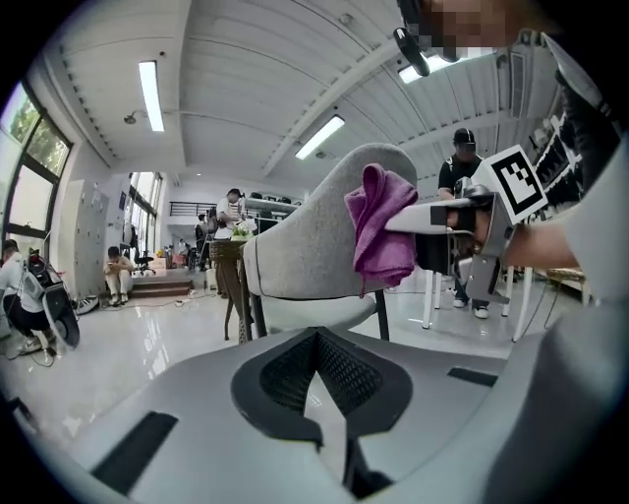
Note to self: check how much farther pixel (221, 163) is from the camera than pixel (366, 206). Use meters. 2.90 m
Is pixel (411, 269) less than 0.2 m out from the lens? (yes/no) Yes
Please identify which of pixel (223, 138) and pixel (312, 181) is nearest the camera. Pixel (223, 138)
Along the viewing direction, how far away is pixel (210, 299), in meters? 2.00 m
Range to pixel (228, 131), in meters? 2.10 m
